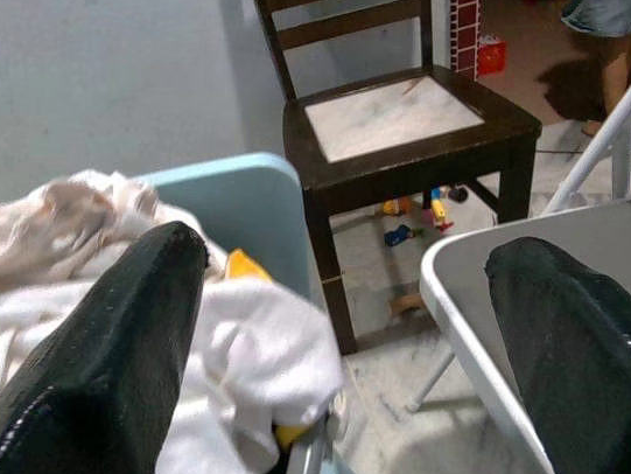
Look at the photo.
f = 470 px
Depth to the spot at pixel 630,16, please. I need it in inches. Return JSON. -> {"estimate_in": 49.8}
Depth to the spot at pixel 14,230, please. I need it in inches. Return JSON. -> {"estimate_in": 9.3}
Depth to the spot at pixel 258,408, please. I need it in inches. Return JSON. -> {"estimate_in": 8.8}
